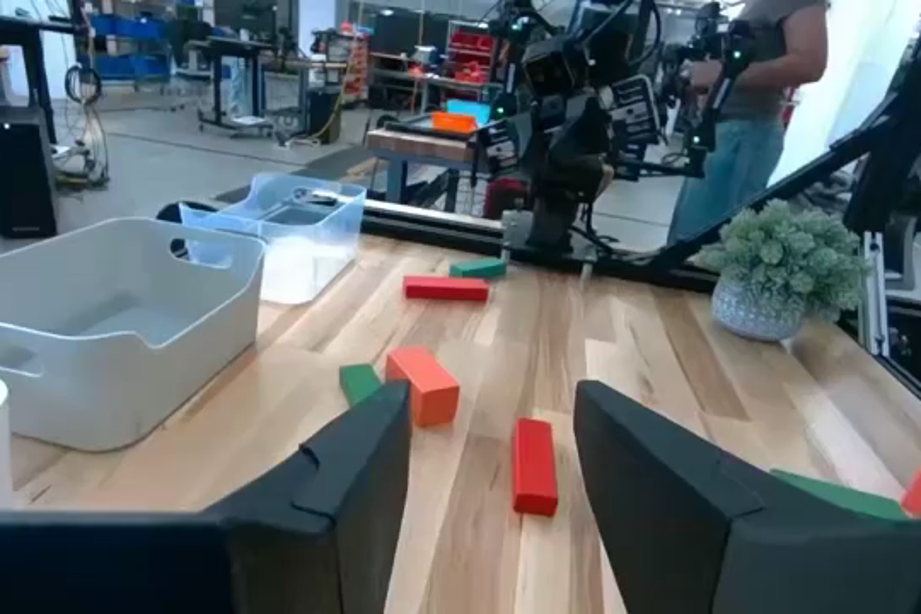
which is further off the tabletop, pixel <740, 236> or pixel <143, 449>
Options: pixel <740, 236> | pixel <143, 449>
pixel <740, 236>
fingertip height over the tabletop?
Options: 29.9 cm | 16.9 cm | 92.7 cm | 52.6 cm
16.9 cm
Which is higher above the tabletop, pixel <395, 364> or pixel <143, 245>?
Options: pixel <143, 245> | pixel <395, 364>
pixel <143, 245>
